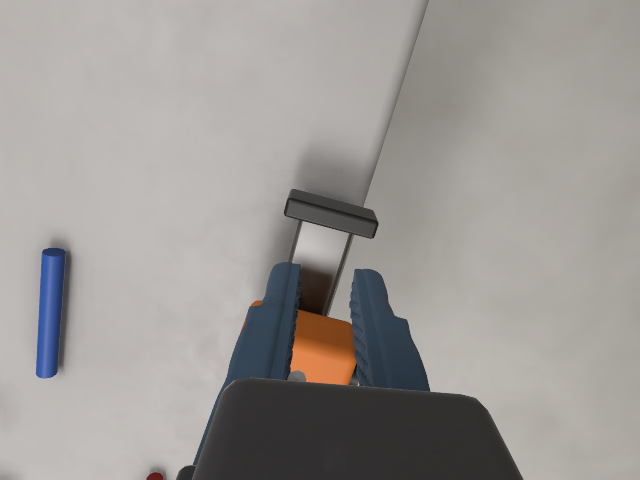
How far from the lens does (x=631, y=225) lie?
3.813 feet

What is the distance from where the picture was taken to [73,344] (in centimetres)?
40.1

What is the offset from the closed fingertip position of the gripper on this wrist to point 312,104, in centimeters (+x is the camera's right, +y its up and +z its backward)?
(-0.8, 12.4, -15.6)

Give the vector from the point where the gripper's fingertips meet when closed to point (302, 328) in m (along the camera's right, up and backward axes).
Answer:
(-0.015, -0.046, -0.130)

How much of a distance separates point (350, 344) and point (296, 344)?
0.132 feet

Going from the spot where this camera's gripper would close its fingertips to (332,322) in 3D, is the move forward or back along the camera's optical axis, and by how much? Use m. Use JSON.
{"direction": "forward", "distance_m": 0.150}

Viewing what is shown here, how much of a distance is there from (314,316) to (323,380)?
0.161ft

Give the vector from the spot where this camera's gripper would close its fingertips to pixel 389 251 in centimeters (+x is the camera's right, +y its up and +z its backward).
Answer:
(19.9, -1.5, -103.0)

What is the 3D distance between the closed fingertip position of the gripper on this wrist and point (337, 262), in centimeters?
16.9

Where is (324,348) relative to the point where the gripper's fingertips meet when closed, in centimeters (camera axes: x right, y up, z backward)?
(0.1, -5.7, -11.8)

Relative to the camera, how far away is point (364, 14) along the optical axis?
30.3cm

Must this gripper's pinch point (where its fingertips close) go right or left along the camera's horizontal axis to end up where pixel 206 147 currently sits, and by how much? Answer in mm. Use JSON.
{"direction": "left", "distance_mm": 95}

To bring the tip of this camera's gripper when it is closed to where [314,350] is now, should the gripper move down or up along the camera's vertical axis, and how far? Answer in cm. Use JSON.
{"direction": "down", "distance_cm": 5.8}

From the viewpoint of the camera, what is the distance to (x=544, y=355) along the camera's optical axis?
1.309 meters

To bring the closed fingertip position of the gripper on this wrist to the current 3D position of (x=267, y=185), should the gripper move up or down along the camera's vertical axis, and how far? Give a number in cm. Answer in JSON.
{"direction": "up", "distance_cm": 6.4}

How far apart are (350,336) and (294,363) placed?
0.155ft

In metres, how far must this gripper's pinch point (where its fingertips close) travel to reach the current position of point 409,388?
0.074

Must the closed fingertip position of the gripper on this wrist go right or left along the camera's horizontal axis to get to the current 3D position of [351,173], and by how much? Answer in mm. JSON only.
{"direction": "right", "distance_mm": 24}

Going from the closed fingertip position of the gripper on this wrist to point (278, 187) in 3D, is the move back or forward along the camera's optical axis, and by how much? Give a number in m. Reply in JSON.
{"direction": "forward", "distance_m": 0.179}

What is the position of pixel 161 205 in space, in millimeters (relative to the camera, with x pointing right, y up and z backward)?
(-135, 29, -353)
